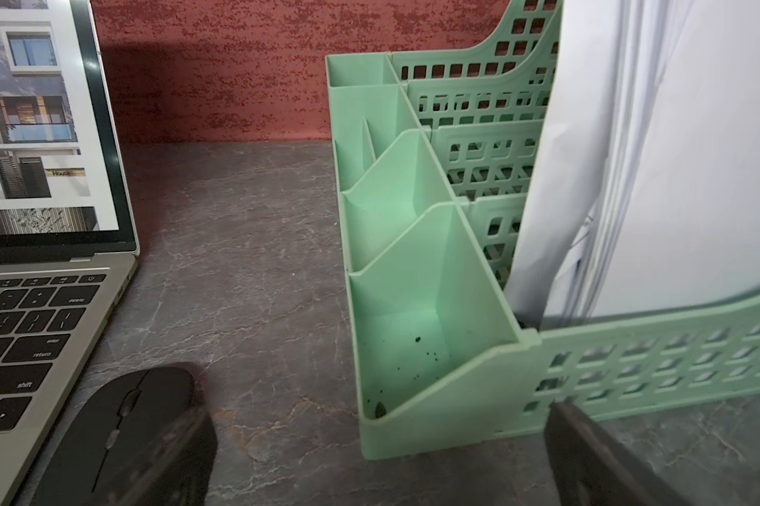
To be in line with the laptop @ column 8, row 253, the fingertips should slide 28.2 cm to the left.
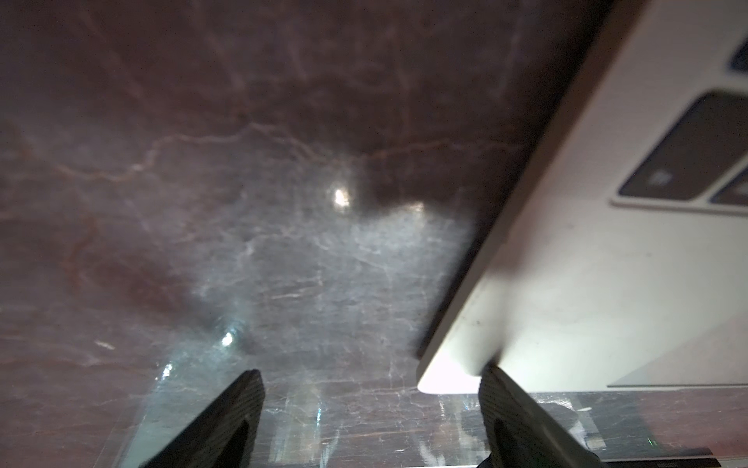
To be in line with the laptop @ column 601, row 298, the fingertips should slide 6.1 cm to the right.
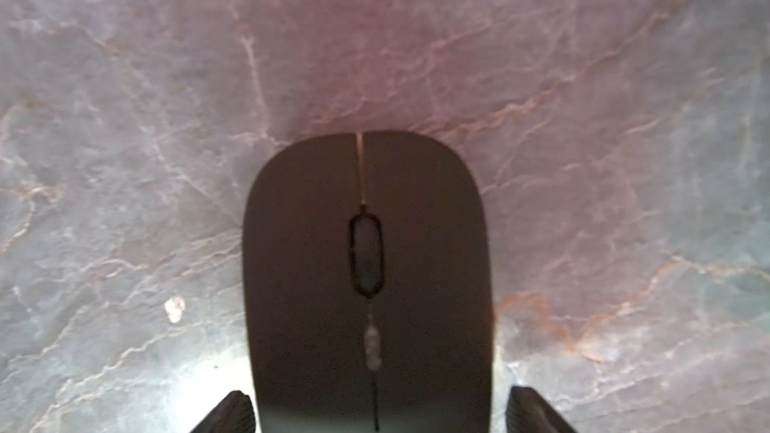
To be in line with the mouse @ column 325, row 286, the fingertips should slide 1.1 cm to the left.
